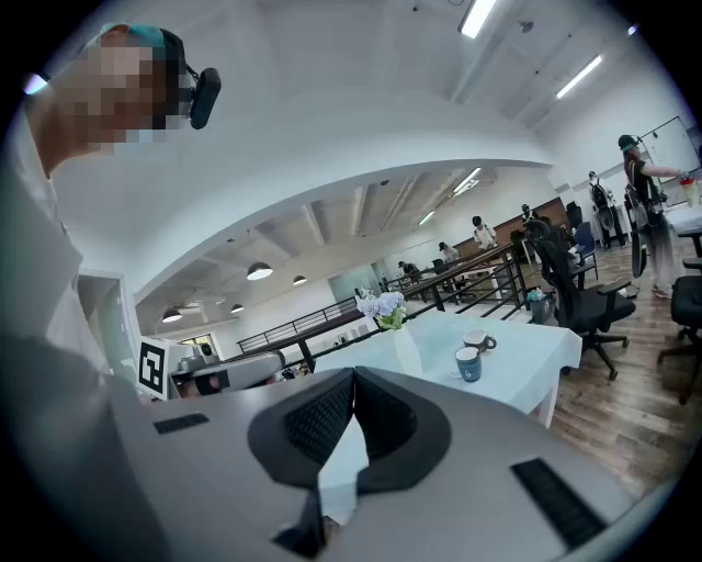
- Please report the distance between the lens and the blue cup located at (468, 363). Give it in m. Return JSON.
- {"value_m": 0.399}
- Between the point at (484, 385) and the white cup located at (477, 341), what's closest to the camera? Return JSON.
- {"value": "point at (484, 385)"}
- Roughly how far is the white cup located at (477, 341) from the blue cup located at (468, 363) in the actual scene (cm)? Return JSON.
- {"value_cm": 17.2}
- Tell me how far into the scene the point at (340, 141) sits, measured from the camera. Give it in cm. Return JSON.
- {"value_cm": 142.3}
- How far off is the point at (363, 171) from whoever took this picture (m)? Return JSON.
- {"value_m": 1.446}
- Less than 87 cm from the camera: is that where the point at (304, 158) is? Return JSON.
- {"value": false}
